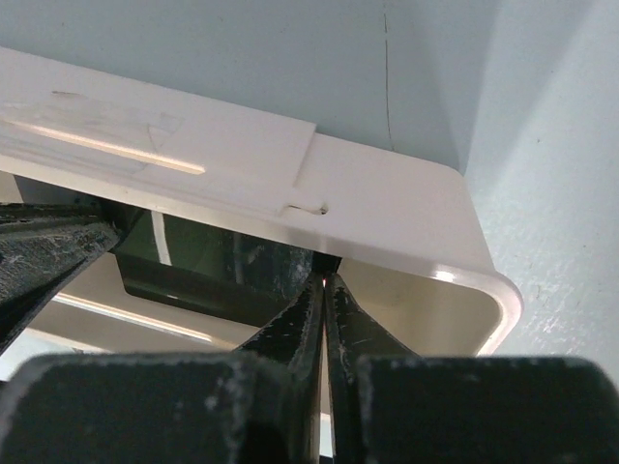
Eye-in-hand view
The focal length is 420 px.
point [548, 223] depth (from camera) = 6 inches
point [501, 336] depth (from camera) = 4 inches
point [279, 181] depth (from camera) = 5 inches
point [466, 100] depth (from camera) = 5 inches
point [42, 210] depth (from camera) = 5 inches
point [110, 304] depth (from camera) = 7 inches
